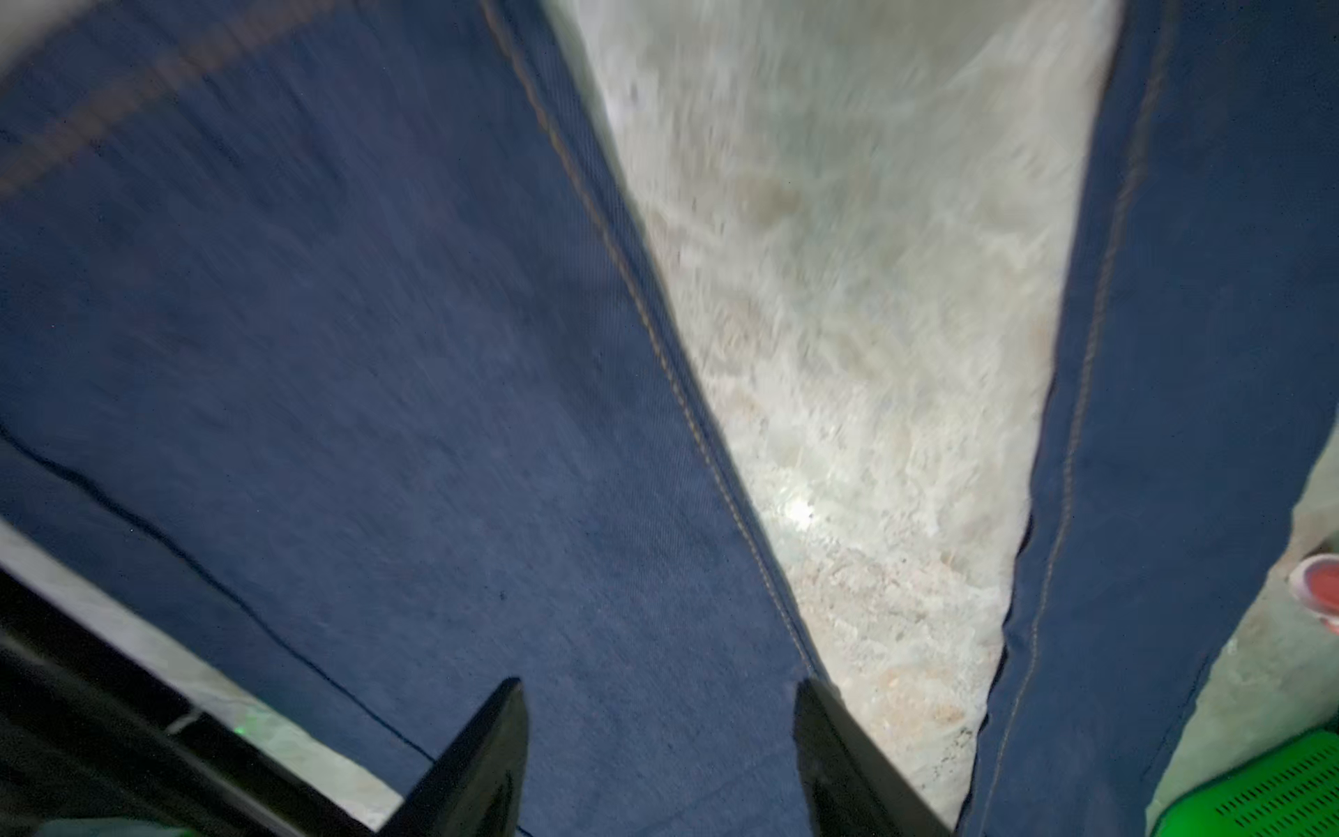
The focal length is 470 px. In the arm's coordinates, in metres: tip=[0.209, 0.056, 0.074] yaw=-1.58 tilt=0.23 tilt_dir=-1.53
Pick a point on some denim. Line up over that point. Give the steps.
Denim: pixel (360, 437)
Spot straight below the gripper: (605, 498)
Offset right in the picture ≈ -0.066 m
Offset up in the picture ≈ 0.028 m
Picture right, in the arm's axes = (cos(yaw), sin(yaw)) = (cos(-1.58), sin(-1.58)) = (-0.009, -1.000)
Picture up, in the arm's axes = (-sin(yaw), cos(yaw)) = (1.000, -0.009)
Move = offset right × picture right + offset up × picture up = -0.066 × (-0.009, -1.000) + 0.028 × (1.000, -0.009) = (0.029, 0.066) m
Target = tip + move = (0.209, 0.056) + (0.029, 0.066) = (0.238, 0.122) m
Distance to move = √(0.029² + 0.066²) = 0.072 m
Lined up before the move (within 0.02 m)? 0.072 ≥ 0.02, so no
